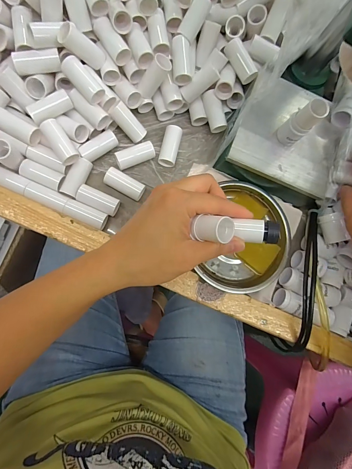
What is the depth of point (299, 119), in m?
0.274
